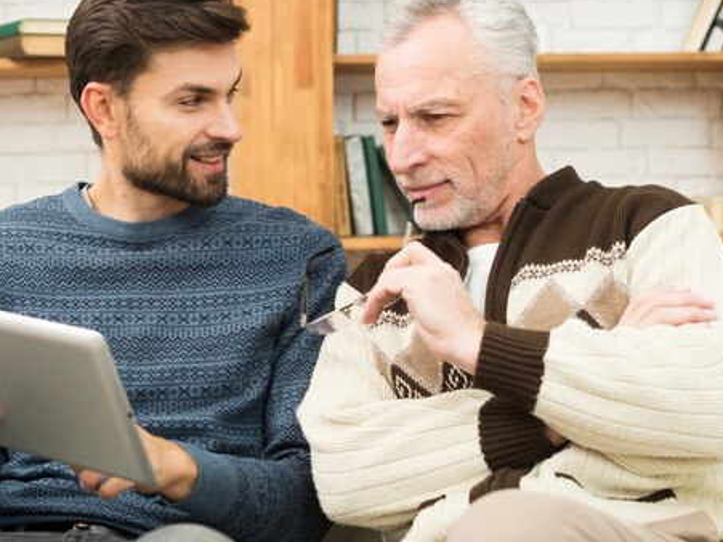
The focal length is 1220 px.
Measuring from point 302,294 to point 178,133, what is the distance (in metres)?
0.31

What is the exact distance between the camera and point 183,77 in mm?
1816

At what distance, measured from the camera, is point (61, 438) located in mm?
1331

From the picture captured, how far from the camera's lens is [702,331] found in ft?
4.53

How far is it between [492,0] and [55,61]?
1.67 meters

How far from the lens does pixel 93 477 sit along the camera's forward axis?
1426 millimetres

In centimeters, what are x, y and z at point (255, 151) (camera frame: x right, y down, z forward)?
(-26, -30, 301)

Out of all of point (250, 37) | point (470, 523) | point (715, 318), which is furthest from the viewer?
point (250, 37)

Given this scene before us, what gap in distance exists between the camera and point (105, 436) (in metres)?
1.28

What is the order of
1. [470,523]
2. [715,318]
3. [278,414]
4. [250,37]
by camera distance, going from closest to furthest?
1. [470,523]
2. [715,318]
3. [278,414]
4. [250,37]

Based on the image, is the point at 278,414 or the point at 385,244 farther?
the point at 385,244

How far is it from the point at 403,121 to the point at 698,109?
1981mm

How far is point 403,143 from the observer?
1689mm

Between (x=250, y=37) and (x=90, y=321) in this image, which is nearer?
(x=90, y=321)

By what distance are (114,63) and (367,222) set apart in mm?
1379

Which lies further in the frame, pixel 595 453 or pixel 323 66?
pixel 323 66

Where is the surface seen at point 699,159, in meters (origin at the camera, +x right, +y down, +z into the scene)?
(0.95, -0.31, 3.45)

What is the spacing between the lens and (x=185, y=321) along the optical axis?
1.74m

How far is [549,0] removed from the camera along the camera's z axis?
3.41m

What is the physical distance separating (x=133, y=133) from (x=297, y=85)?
3.98 feet

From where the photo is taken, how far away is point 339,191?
3133mm

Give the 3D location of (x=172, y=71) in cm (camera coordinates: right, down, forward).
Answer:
(-28, -30, 182)

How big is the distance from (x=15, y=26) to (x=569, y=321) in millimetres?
2061
